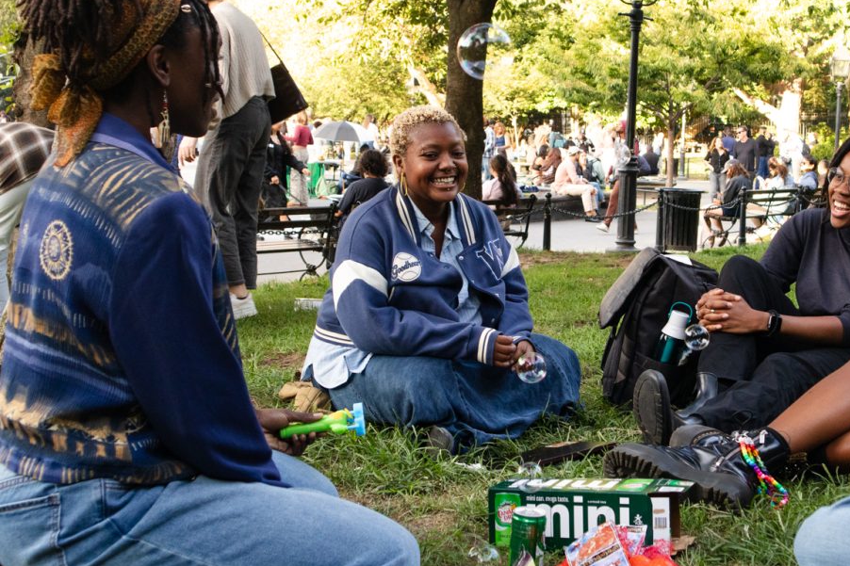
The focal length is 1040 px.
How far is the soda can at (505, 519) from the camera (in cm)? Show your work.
Opposite edges: (508, 492), (503, 547)
Physical size ≈ 17.2 cm
Size in the image = √((508 − 503)² + (547 − 492)²) = 55 px
Depth = focal length × physical size / size in the image = 1040 × 17.2 / 55 = 325.2 cm
